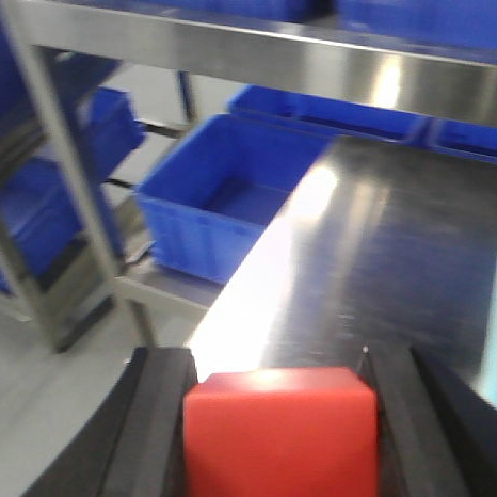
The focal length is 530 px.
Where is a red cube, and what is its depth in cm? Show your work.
Position in the image: (279, 439)
Endpoints: (185, 439), (377, 439)
Apparent span = 377 − 185 = 192 px
Real span ≈ 3.3 cm
Depth = focal length × real span ÷ apparent span = 530 × 3.3 ÷ 192 = 9.1 cm
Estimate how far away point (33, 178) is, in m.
1.326
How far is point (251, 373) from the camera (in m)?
0.102
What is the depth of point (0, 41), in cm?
103.1
